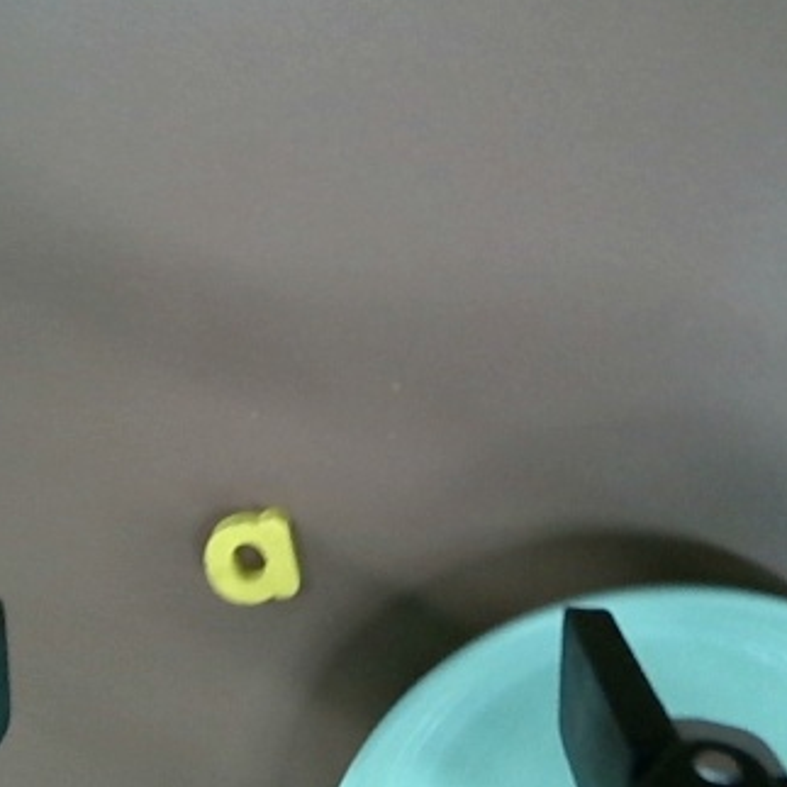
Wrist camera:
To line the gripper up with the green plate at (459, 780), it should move 4 centimetres right and 10 centimetres down.
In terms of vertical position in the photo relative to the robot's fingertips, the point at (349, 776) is further down.
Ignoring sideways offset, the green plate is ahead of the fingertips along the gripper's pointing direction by 10 centimetres.
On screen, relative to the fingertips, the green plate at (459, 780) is lower.
